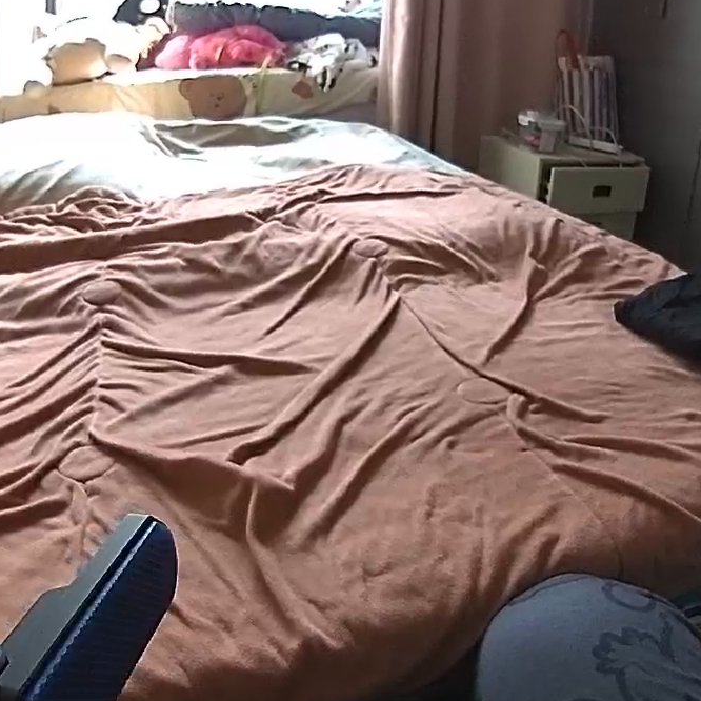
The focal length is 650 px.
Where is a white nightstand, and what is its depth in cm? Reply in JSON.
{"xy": [592, 185], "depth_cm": 184.1}
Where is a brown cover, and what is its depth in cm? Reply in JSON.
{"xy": [381, 399], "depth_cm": 58.9}
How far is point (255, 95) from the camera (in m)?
1.778
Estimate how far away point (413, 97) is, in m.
1.859
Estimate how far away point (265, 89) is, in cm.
178.5
